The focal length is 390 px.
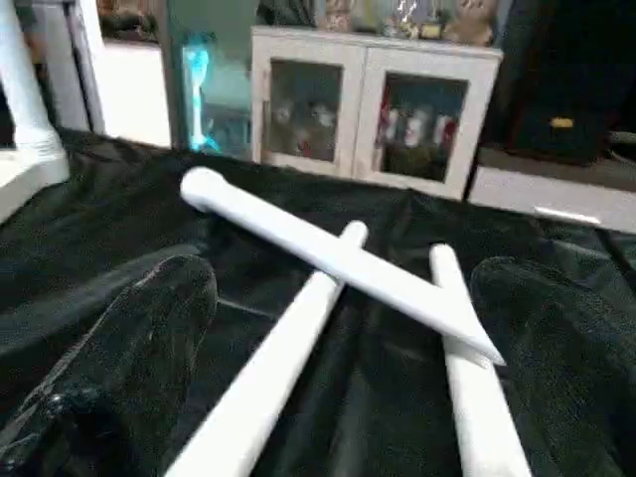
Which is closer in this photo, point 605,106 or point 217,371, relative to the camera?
point 217,371

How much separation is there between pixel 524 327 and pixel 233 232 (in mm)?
344

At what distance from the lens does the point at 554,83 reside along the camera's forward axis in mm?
953

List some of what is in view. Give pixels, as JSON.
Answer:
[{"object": "topmost crossing leg", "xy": [328, 252]}]

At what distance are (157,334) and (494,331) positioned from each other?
7.4 centimetres

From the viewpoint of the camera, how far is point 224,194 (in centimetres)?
39.9

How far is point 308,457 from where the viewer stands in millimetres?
194

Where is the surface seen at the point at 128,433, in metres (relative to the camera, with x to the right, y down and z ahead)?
(-0.029, 0.029, 0.060)

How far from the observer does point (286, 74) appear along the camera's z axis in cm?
116.2

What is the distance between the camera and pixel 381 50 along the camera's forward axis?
1023 mm

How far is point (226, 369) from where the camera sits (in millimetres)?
252

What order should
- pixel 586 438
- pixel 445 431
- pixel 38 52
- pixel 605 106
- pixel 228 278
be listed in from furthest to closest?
pixel 38 52
pixel 605 106
pixel 228 278
pixel 445 431
pixel 586 438

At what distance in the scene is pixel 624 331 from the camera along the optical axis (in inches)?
2.63

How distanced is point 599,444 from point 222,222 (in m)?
0.384

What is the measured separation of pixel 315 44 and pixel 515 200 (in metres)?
0.705

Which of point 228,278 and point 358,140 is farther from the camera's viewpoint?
point 358,140

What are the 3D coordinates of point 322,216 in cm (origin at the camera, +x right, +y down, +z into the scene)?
(0.7, -3.0, 44.1)

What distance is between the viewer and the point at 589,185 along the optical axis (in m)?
1.017
